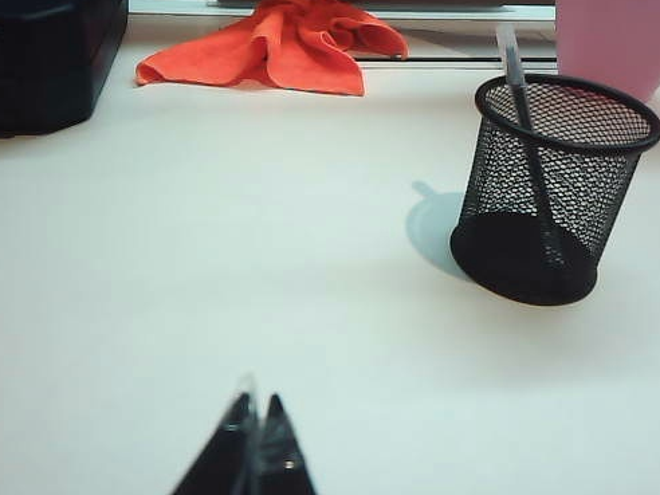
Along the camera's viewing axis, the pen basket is 12 inches out.
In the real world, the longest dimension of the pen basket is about 5 inches.
